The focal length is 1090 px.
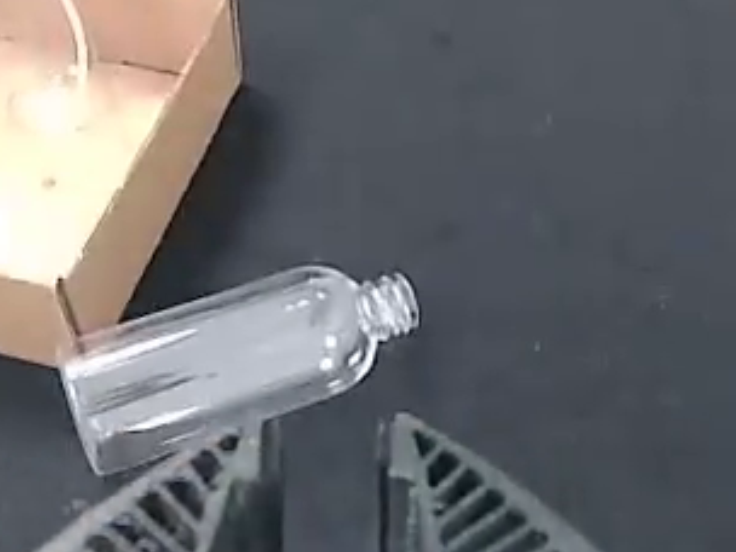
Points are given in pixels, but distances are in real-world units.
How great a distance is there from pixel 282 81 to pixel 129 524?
32.6 centimetres

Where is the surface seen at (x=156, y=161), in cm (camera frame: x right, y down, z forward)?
(-7.0, -3.8, 36.2)

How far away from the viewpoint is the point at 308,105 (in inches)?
16.28

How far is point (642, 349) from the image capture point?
0.353 m

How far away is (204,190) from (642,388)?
169 mm

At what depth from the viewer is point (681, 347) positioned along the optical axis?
354 mm

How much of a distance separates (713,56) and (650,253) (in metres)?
0.100

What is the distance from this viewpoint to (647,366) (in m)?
0.350

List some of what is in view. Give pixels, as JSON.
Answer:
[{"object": "topless bottle", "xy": [228, 366]}]

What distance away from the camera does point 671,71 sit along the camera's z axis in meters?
0.419

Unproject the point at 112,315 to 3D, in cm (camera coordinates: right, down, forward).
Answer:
(-8.4, 1.3, 35.9)

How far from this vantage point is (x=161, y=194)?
0.373m

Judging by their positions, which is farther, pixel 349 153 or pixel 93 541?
pixel 349 153

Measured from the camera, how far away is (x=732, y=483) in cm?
32.8

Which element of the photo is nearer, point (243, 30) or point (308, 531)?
point (308, 531)

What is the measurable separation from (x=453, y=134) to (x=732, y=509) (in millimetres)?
164

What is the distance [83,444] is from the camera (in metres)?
0.338
